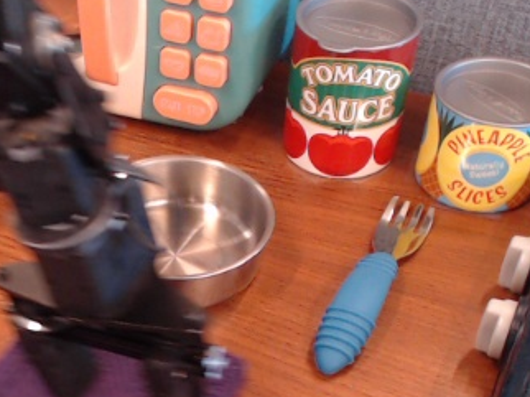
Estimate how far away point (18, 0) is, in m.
0.294
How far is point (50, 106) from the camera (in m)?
0.314
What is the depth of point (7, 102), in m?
0.305
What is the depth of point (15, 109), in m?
0.311
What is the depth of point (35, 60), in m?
0.302
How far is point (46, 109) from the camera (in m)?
0.312
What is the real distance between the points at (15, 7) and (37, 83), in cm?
2.3
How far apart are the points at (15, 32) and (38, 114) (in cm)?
3.2
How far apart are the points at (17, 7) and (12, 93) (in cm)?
2.4
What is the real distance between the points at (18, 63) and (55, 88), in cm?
2.7
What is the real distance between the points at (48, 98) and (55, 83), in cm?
0.6
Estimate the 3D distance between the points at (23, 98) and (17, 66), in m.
0.015
